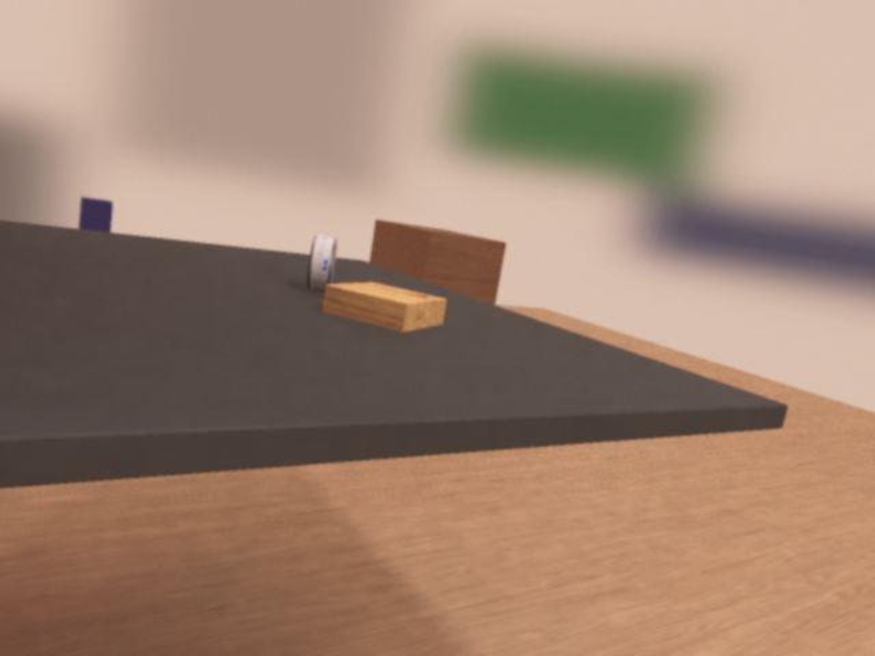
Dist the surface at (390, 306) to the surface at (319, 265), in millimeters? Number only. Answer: 216
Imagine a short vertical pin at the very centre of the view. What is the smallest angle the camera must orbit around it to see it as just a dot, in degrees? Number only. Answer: 80
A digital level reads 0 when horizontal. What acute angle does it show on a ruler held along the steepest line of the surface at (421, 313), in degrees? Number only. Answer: 90
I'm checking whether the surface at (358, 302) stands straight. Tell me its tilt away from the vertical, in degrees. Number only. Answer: 0
